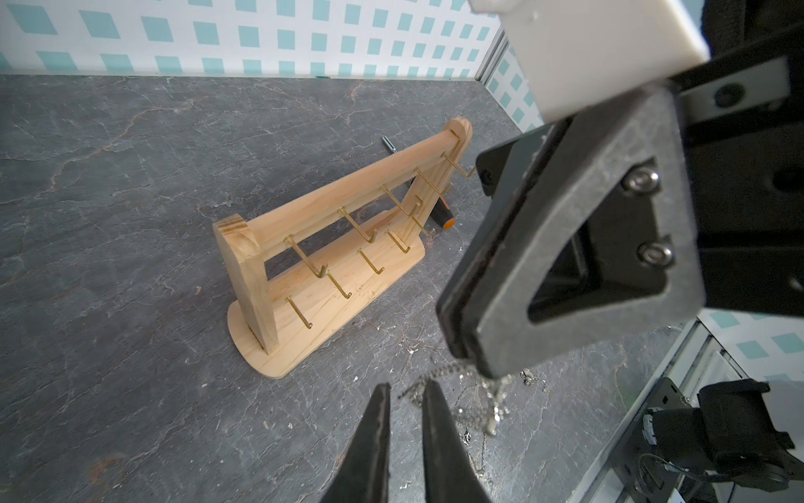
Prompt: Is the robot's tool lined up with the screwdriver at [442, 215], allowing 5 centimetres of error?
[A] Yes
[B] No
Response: [B] No

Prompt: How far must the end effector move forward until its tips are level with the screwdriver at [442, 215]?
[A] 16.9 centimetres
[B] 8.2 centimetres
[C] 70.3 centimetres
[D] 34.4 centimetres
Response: [D] 34.4 centimetres

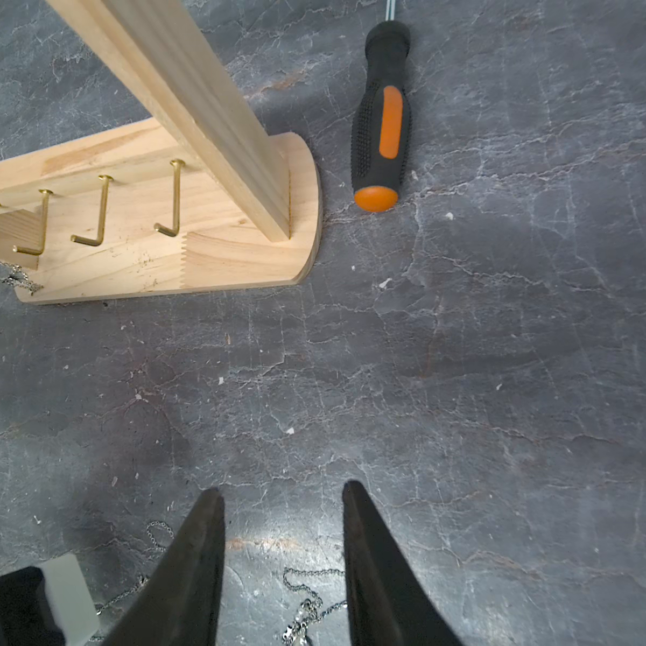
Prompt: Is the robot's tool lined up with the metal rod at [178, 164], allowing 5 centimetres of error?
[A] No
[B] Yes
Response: [A] No

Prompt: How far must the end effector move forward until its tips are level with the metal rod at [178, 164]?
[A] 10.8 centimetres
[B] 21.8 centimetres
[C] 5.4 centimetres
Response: [A] 10.8 centimetres

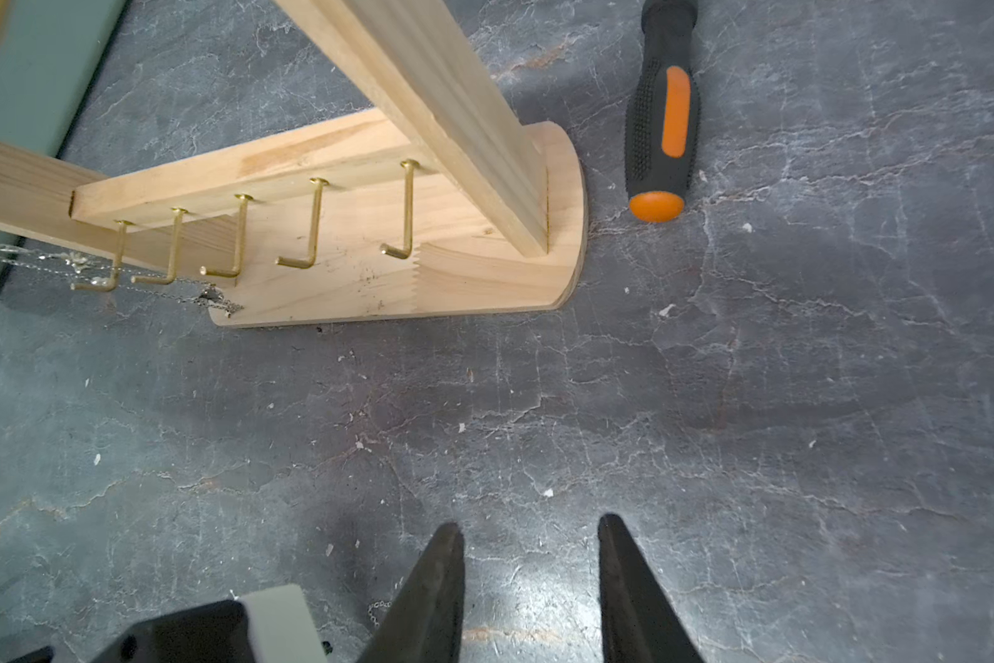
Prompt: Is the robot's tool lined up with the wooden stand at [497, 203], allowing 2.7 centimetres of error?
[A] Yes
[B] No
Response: [B] No

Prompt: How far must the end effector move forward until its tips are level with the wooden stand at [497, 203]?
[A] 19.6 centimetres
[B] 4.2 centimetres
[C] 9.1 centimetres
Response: [C] 9.1 centimetres

